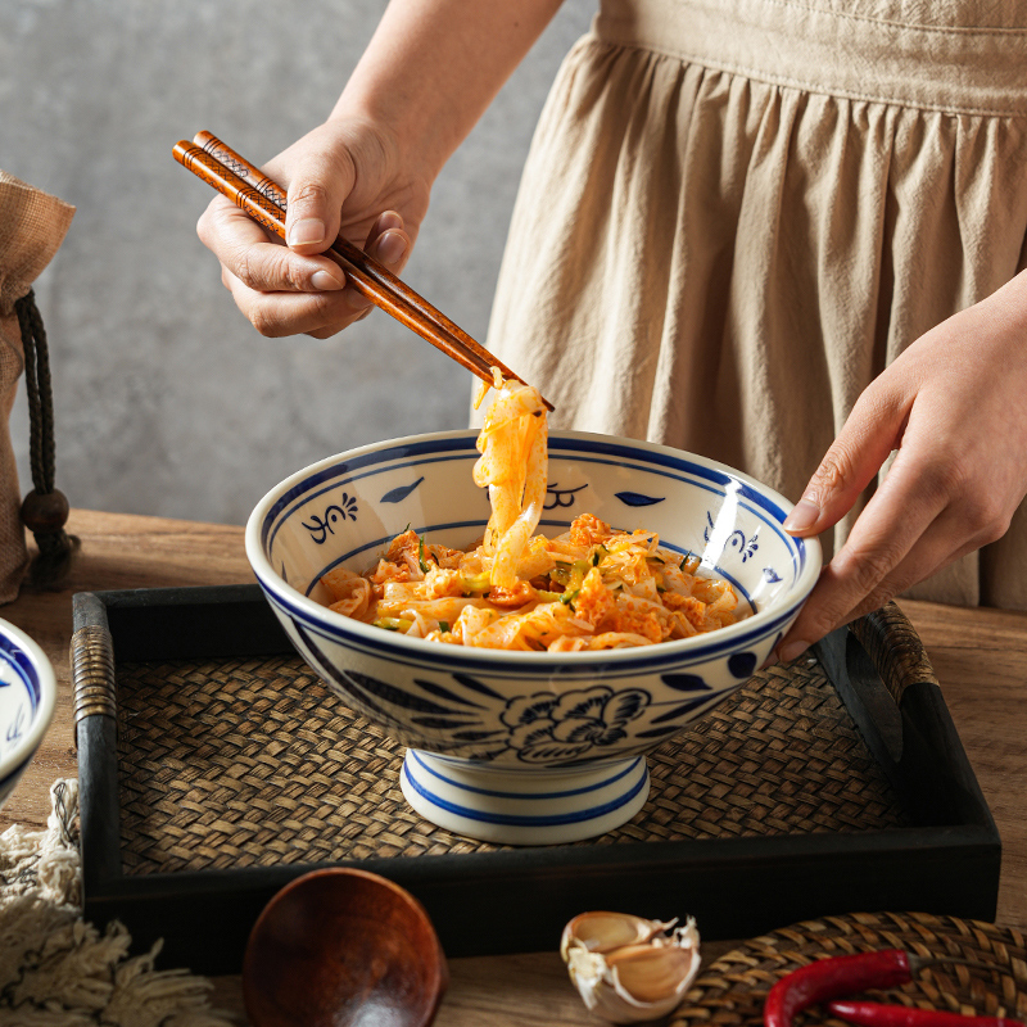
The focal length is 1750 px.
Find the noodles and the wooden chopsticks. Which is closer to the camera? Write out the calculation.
Noodles: pixel (533, 566), depth: about 70.3 cm
Wooden chopsticks: pixel (342, 253), depth: about 78.2 cm
Compare the depths: 70.3 < 78.2
Answer: noodles
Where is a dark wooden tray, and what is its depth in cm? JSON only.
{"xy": [695, 849], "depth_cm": 61.9}
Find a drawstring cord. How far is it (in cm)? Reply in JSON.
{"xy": [43, 456], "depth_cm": 84.1}
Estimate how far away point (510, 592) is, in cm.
69.2
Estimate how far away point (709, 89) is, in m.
0.90
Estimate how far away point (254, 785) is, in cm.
68.1
